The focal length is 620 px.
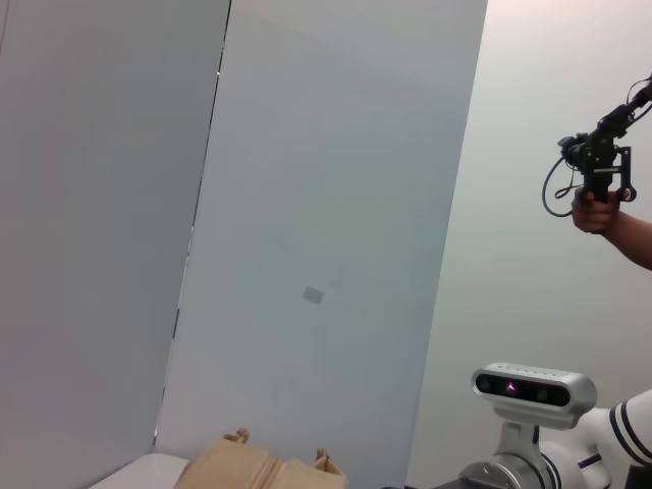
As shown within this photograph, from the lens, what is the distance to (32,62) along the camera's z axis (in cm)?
55.8

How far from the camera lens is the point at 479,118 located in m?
2.045

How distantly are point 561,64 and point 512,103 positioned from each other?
17.7 centimetres

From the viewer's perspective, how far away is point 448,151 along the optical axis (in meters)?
0.986

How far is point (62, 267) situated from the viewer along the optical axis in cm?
64.8

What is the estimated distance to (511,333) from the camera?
190.4cm

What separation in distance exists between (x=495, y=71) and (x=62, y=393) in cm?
175.5

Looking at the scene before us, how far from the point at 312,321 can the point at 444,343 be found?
1.160m

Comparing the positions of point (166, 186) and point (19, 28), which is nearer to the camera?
point (19, 28)

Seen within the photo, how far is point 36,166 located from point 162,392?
0.432 m

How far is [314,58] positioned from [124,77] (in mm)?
333

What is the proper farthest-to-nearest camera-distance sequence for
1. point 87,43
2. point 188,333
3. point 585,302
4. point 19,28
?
point 585,302 > point 188,333 > point 87,43 > point 19,28

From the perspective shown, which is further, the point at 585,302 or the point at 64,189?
the point at 585,302

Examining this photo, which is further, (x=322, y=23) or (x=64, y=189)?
(x=322, y=23)

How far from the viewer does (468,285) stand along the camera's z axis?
2.001 meters

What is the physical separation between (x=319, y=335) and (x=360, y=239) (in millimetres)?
160

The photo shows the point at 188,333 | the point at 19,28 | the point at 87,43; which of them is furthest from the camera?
the point at 188,333

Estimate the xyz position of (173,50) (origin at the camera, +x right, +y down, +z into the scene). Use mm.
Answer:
(-181, -245, 776)

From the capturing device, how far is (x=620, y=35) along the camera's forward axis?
6.082ft

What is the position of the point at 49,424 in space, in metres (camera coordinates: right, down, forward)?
(-0.290, 0.191, 0.675)

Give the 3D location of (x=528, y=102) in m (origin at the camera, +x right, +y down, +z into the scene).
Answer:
(0.655, -0.456, 1.962)

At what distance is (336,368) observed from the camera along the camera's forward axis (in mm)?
956

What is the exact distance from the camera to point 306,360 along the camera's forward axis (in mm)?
945
